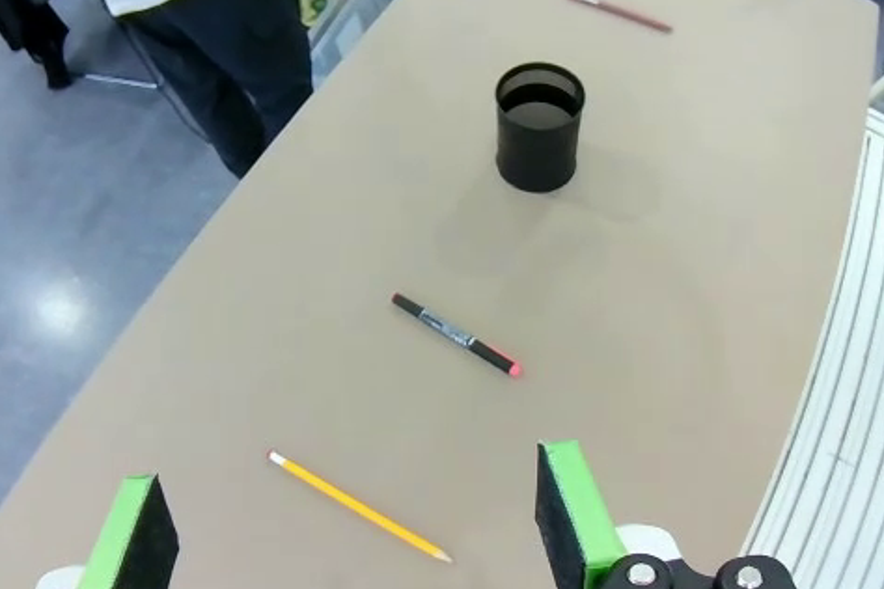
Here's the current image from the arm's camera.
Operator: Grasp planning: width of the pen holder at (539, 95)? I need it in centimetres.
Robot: It's about 7.4 cm across.
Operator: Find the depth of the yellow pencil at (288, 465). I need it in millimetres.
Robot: I'd estimate 569 mm.
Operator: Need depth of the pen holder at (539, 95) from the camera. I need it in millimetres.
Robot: That's 623 mm.
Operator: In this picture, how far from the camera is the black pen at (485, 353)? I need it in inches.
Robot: I'd estimate 22.8 in.
